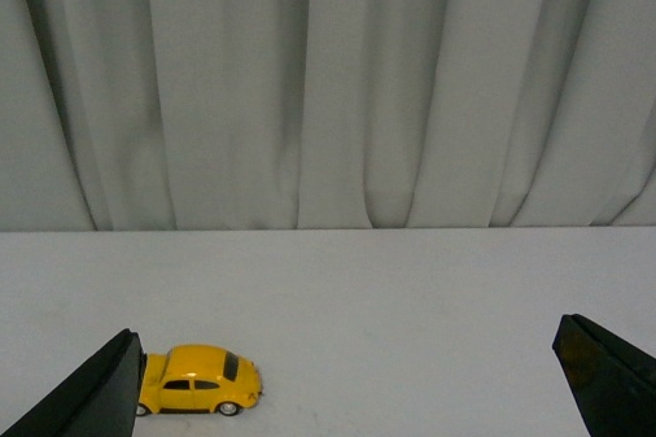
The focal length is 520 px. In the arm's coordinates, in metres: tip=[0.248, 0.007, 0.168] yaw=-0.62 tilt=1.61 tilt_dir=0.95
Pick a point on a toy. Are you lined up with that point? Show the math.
Toy: pixel (197, 381)
Spot straight below the gripper: below the picture
Offset right in the picture ≈ -0.078 m
Offset up in the picture ≈ 0.202 m
Picture right, in the arm's axes = (cos(yaw), sin(yaw)) = (cos(-0.62), sin(-0.62)) = (0.814, -0.581)
Picture up, in the arm's axes = (-sin(yaw), cos(yaw)) = (0.581, 0.814)
Move = offset right × picture right + offset up × picture up = -0.078 × (0.814, -0.581) + 0.202 × (0.581, 0.814) = (0.054, 0.210) m
Goal = tip + move = (0.248, 0.007) + (0.054, 0.210) = (0.302, 0.217) m
Length of the move = √(0.054² + 0.210²) = 0.217 m
Lined up (within 0.02 m)? 0.217 ≥ 0.02, so no
